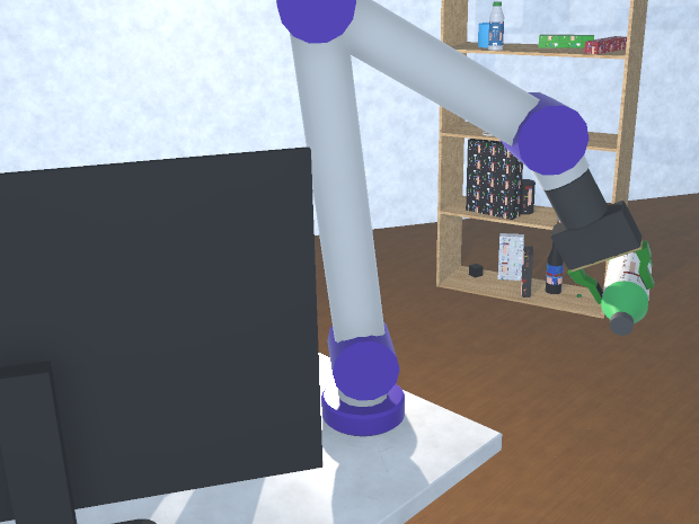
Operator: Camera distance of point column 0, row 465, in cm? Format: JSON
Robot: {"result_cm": 83.4}
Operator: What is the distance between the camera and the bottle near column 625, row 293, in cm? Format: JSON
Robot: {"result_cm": 114.7}
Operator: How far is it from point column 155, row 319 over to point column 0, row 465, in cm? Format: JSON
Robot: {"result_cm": 22.0}
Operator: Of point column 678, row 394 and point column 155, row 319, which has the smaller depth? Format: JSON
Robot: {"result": "point column 155, row 319"}
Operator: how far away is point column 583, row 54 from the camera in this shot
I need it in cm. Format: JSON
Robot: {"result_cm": 270.8}
